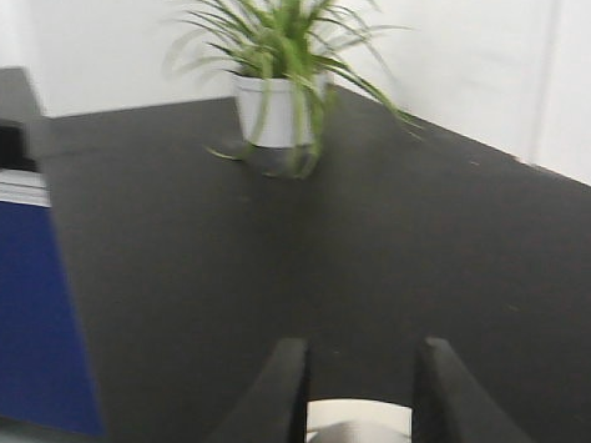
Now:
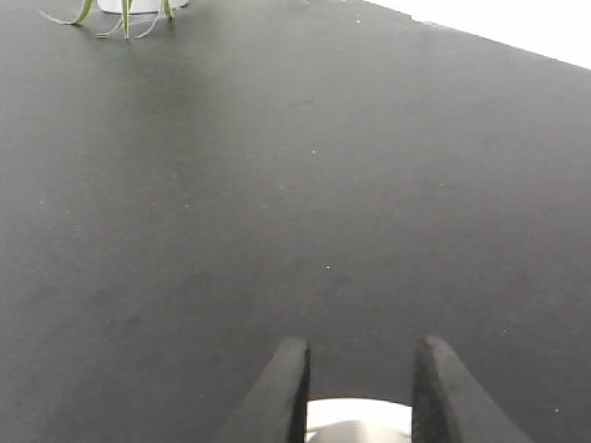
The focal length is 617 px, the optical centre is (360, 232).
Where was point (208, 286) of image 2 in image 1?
hidden
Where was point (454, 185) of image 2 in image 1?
out of view
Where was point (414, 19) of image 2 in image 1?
[521, 161]
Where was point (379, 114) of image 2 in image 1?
[546, 270]
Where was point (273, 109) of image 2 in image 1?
[458, 262]
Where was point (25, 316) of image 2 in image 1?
out of view
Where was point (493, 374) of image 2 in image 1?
out of view
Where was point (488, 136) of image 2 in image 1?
out of view
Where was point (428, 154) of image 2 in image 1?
out of view
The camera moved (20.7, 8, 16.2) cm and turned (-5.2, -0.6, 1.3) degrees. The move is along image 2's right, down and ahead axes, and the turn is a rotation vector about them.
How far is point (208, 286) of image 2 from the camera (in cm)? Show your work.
In image 1: hidden, so can't triangulate
Depth by eye ≈ 33.2 cm
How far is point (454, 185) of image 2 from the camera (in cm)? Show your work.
In image 1: out of view, so can't triangulate
Depth by eye ≈ 42.7 cm
